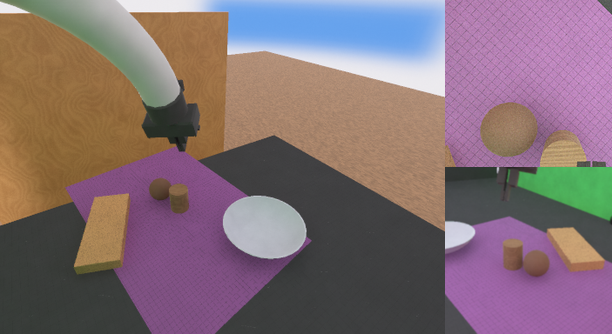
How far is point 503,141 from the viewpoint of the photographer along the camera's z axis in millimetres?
212

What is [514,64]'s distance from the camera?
0.271 meters

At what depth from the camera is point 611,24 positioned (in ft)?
0.840

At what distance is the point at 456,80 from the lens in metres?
0.279

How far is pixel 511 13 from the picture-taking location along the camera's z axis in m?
0.274
